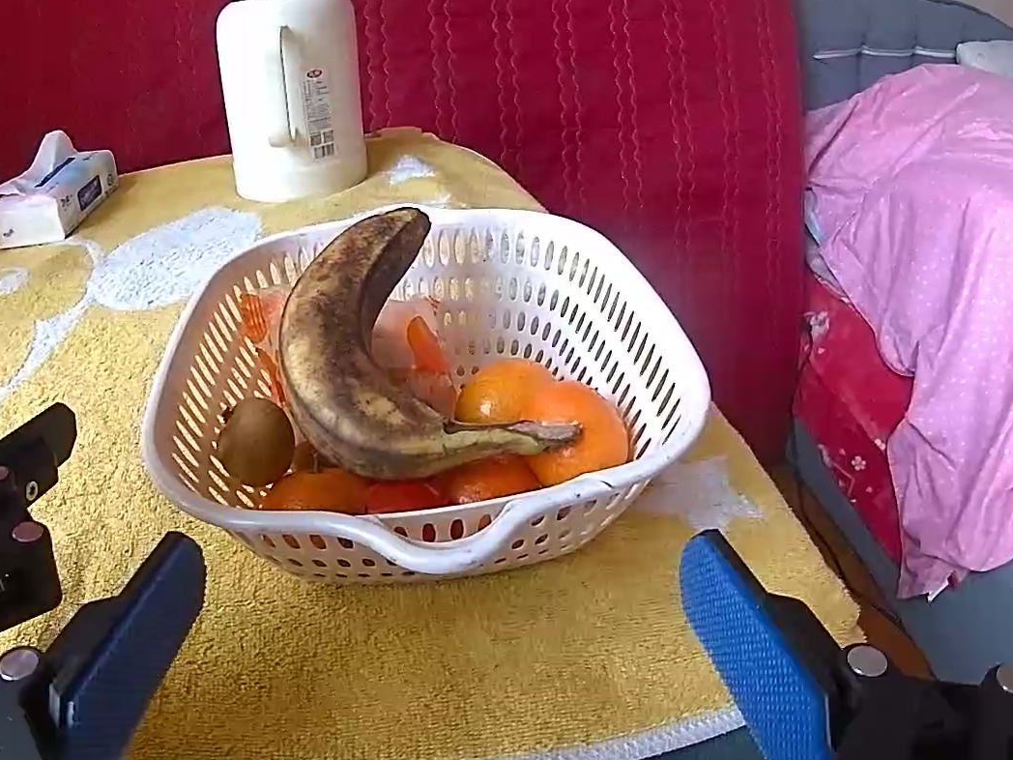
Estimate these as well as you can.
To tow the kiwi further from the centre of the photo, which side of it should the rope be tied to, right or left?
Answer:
left
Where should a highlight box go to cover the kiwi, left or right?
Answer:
left
